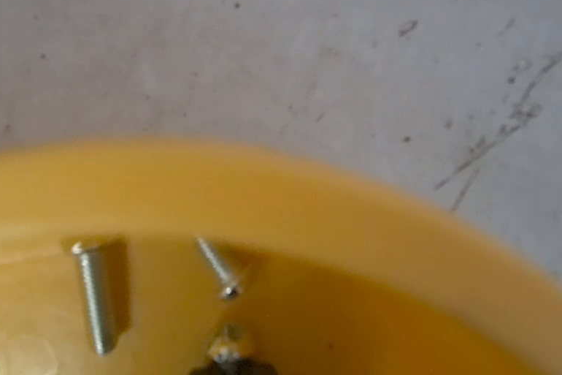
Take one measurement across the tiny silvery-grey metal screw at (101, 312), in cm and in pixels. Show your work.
True span ≈ 2.1 cm
Edges: (86, 243), (110, 350)
Apparent span = √((110 - 86)² + (350 - 243)²) = 110 px
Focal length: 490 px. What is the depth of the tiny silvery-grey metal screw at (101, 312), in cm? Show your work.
Distance = focal length × true span / apparent span = 490 × 2.1 / 110 = 9.4 cm
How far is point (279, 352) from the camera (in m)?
0.100
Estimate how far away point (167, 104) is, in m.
0.099
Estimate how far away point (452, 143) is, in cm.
10.1
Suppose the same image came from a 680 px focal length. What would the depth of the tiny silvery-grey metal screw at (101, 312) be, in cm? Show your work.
Distance = focal length × true span / apparent span = 680 × 2.1 / 110 = 13.0 cm
